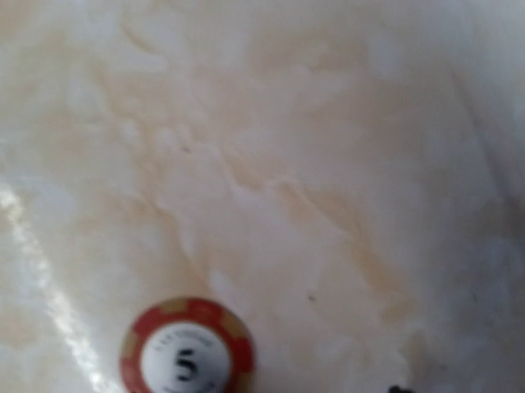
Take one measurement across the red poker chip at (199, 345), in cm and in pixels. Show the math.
Actual size ≈ 3.9 cm
Edges: (123, 345), (252, 345)
Size in pixels = 252 - 123 = 129 px
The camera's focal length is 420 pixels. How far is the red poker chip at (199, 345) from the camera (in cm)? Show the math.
Distance from the camera = focal length × actual size / size in pixels = 420 × 3.9 / 129 = 12.7 cm
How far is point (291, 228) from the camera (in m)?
0.13
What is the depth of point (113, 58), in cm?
12.9
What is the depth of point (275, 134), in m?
0.13
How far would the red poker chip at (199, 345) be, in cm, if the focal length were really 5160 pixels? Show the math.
Distance from the camera = focal length × actual size / size in pixels = 5160 × 3.9 / 129 = 156.0 cm
